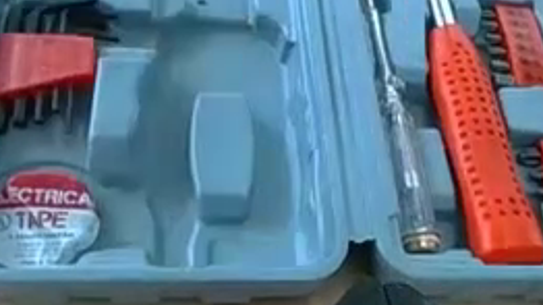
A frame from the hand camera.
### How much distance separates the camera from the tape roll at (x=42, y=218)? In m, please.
0.200 metres

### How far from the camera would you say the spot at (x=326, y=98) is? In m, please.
0.232 metres

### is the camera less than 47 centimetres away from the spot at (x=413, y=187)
yep

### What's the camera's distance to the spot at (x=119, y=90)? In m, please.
0.227 metres

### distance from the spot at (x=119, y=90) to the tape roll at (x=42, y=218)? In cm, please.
5.1 centimetres

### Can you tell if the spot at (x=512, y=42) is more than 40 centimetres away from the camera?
nope

